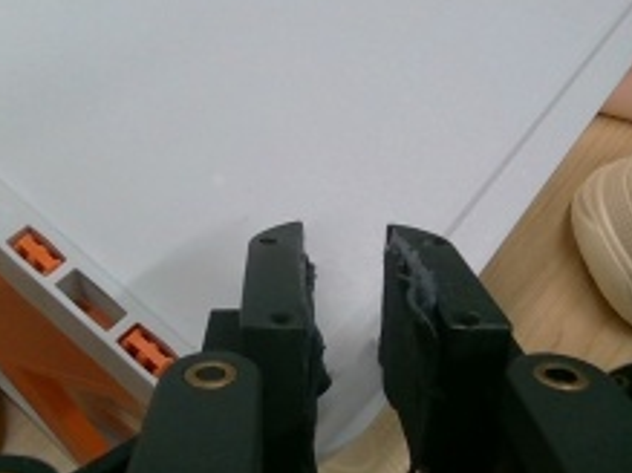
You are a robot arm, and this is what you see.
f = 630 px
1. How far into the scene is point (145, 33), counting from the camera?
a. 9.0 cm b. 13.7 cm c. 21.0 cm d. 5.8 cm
b
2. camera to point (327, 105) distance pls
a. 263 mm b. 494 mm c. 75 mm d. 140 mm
d
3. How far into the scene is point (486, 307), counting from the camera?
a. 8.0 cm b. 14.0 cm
a
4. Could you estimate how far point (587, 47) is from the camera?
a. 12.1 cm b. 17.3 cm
b
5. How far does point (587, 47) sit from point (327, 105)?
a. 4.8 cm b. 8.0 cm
b
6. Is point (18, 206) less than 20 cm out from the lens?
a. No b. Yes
b
